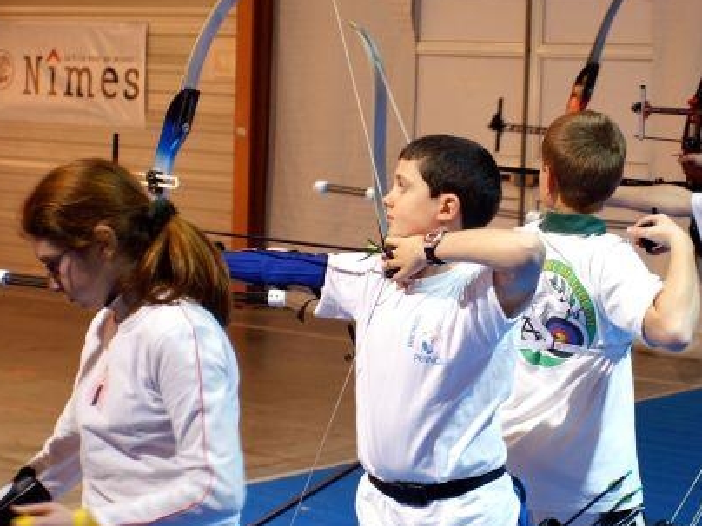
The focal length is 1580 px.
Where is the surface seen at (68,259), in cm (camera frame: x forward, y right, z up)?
(212, -37, 0)

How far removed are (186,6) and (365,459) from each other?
874 cm

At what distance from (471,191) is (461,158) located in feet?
0.19

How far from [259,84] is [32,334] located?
2.38 meters

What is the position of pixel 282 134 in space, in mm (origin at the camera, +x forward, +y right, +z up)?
(10587, -457, 858)

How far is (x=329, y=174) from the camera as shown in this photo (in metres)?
10.4

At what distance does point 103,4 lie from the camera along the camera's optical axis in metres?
11.6

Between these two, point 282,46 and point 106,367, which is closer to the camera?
point 106,367

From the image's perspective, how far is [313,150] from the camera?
10.4m

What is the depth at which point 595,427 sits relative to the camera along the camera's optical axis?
3.05m

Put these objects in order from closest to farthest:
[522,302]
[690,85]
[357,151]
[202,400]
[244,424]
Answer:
1. [202,400]
2. [522,302]
3. [244,424]
4. [690,85]
5. [357,151]

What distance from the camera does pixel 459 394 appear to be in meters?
2.54

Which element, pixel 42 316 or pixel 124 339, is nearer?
pixel 124 339

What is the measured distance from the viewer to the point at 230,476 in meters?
2.02

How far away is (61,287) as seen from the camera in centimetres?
215

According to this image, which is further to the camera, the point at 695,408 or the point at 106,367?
the point at 695,408

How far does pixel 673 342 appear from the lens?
2.65 m

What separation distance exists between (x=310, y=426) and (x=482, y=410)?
4204 millimetres

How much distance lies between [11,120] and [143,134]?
140cm

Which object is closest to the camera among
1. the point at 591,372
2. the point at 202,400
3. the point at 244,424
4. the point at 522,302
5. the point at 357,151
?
the point at 202,400

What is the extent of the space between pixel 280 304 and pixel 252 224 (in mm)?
7425

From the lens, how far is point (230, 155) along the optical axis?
10900 millimetres

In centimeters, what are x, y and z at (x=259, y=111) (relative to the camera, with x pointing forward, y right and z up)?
(1056, -61, 101)
